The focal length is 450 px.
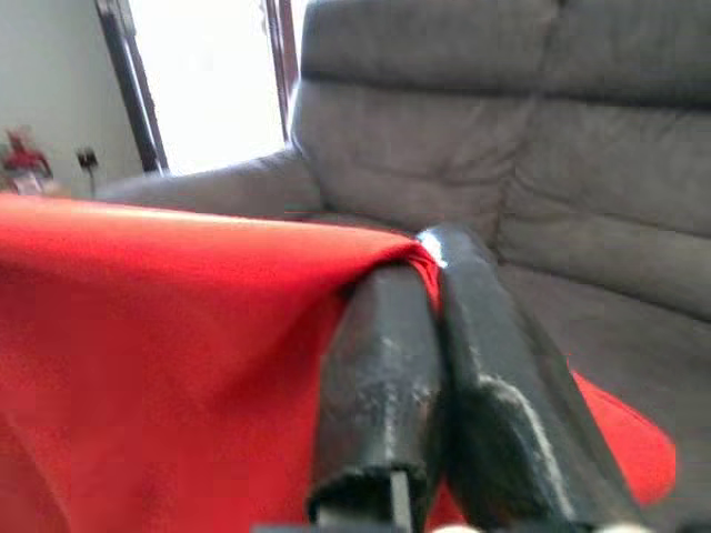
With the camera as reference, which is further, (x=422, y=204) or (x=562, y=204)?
(x=422, y=204)

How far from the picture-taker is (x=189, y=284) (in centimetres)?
7.8

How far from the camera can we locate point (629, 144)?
70.9cm

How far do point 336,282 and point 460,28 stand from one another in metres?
0.90

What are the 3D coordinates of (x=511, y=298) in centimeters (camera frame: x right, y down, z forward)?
(2.3, 0.6, 6.6)

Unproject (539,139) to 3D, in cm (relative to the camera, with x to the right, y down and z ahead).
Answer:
(32.6, -21.6, 80.3)

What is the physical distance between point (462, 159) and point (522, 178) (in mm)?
119

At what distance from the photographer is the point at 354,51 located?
97.9 cm

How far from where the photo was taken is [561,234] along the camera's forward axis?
77.8 centimetres

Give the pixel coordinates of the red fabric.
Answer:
[168,355]

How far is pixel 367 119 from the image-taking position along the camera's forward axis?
0.98 metres

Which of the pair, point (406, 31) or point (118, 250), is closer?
point (118, 250)

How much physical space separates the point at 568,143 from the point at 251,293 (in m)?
0.82

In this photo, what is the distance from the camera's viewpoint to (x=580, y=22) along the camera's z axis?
28.62 inches

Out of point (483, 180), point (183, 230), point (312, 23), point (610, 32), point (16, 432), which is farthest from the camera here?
point (312, 23)

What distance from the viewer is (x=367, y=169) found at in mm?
978

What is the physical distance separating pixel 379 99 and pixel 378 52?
92mm

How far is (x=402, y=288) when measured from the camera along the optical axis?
65 mm
